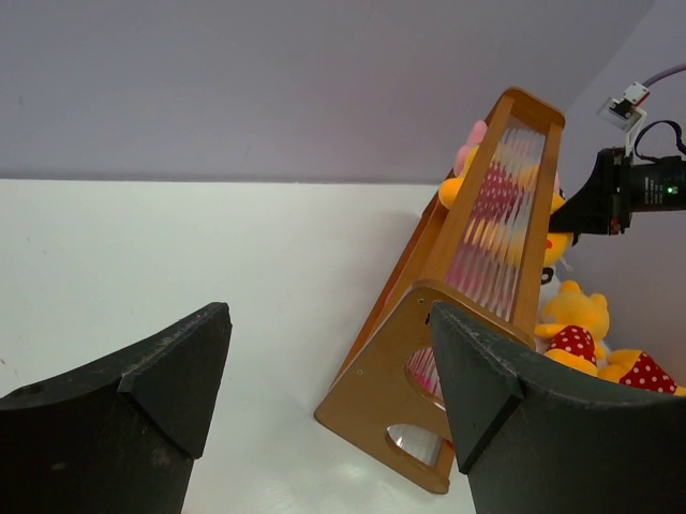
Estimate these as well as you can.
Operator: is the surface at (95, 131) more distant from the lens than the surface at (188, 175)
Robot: nope
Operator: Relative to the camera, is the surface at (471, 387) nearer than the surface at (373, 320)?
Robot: yep
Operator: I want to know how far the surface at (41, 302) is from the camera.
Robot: roughly 19.9 inches
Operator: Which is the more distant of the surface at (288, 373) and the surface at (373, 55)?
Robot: the surface at (373, 55)
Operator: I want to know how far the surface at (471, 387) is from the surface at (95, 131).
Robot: roughly 26.0 inches
